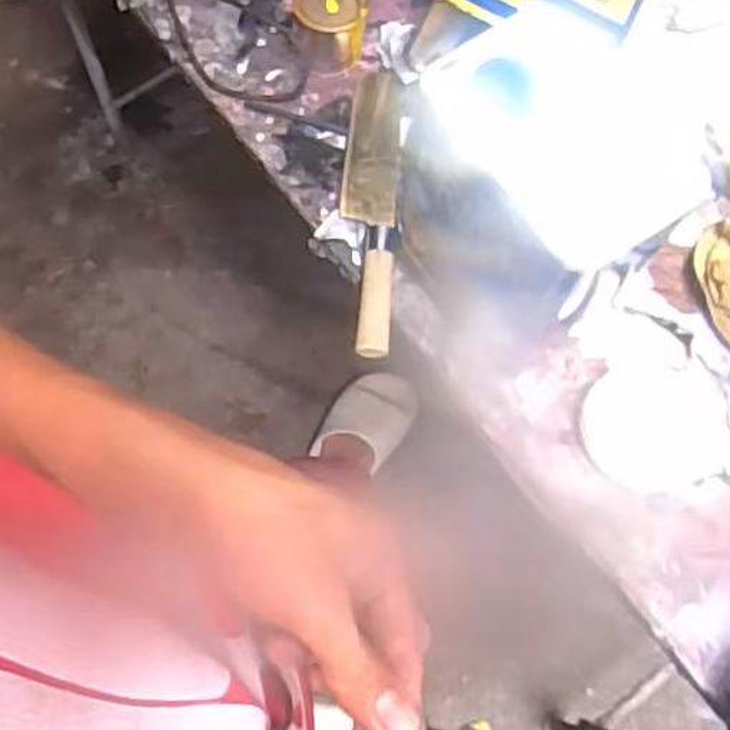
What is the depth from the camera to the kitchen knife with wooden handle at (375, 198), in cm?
78.4
